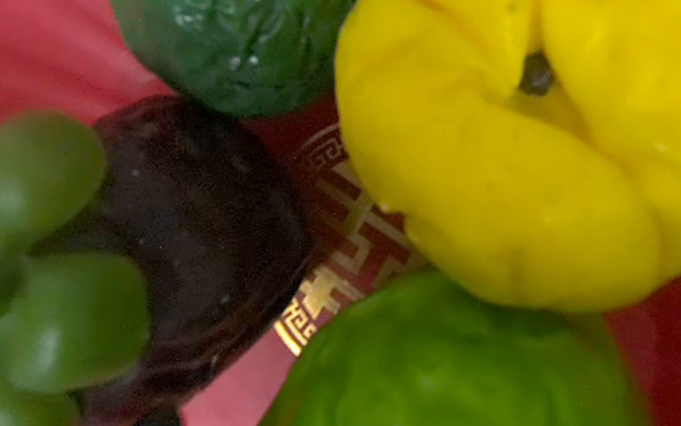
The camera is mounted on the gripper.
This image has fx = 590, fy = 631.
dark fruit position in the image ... (x=195, y=247)
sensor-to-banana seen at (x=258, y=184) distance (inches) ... Banana not found
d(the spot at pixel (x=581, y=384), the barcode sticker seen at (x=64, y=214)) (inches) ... Can't see any barcode sticker
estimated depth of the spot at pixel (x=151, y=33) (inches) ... 3.9
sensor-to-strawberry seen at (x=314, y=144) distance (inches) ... No strawberry visible
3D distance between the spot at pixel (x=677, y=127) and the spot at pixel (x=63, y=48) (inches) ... 5.2
